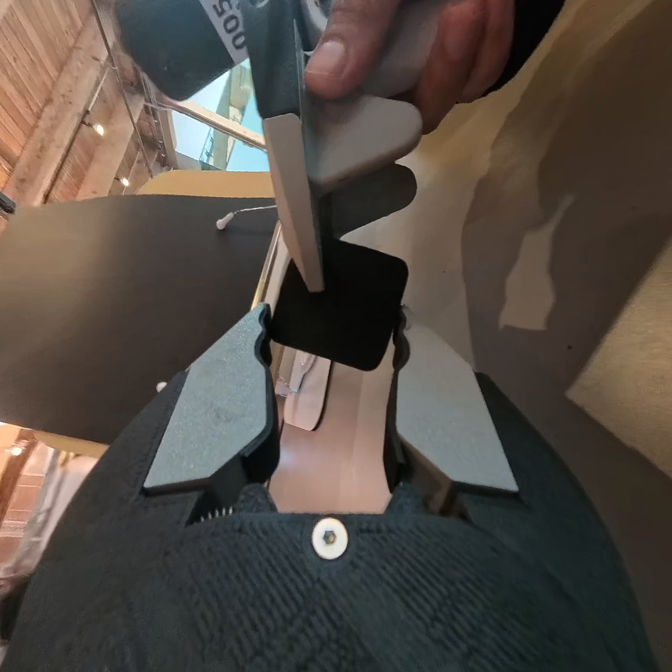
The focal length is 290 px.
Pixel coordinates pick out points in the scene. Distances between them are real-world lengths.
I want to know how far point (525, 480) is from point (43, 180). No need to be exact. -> 494 cm
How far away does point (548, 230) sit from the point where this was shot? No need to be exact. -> 13 cm
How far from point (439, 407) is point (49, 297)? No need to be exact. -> 45 cm
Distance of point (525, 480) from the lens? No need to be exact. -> 6 cm
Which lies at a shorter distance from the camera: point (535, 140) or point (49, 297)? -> point (535, 140)
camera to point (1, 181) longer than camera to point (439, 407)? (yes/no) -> yes
